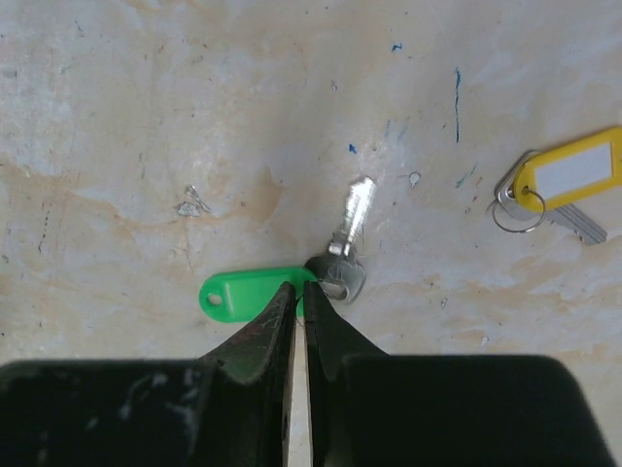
Where's the yellow tag relative to the claw, left or right?
A) left
B) right
Answer: B
Tell me which way, left or right, the TCP should go for the small silver key at x=340, y=274.
A) left
B) right
Answer: B
Give the depth of the yellow tag relative to the camera.
A) 204 millimetres
B) 139 millimetres
Answer: B
